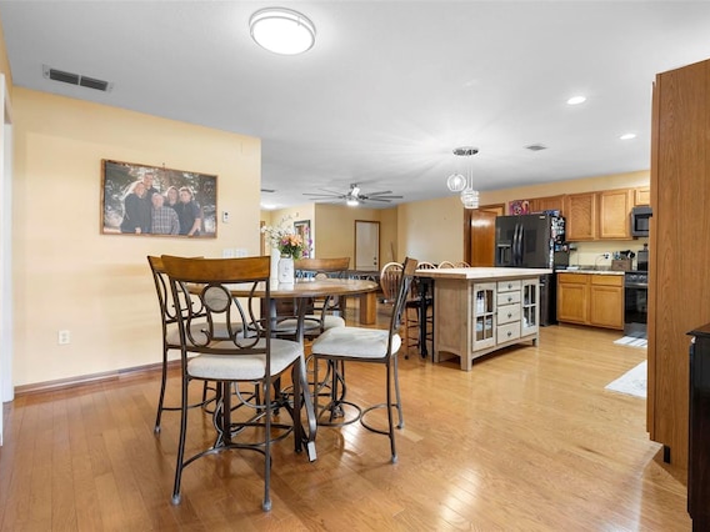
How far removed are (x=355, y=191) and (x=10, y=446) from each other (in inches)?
203

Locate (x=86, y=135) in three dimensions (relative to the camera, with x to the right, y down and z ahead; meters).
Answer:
(-2.22, -1.09, 3.21)

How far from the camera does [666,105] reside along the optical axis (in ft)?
5.84

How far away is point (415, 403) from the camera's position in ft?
8.66

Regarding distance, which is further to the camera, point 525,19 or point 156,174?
point 156,174

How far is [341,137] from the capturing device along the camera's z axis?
4090mm

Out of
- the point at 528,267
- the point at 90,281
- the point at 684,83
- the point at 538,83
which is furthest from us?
the point at 528,267

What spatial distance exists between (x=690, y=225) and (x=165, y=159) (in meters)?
3.93

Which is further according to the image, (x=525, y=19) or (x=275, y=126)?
(x=275, y=126)

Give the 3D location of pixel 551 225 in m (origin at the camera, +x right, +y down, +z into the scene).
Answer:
(3.07, -0.63, 5.65)

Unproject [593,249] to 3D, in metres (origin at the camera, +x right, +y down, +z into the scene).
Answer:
(3.83, -0.27, 5.80)

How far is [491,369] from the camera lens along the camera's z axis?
11.3 feet

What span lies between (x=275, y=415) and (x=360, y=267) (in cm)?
733

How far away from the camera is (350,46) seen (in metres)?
2.30

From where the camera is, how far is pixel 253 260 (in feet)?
4.86

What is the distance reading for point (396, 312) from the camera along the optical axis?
78.8 inches

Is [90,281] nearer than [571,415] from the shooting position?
No

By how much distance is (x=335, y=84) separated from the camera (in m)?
2.81

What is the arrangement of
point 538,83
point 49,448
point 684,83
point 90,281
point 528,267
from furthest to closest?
point 528,267 → point 90,281 → point 538,83 → point 49,448 → point 684,83

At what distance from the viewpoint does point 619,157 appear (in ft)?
15.0

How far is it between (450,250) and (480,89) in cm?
525

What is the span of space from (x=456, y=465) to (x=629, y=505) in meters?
0.73

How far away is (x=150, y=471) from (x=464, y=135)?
3.80m
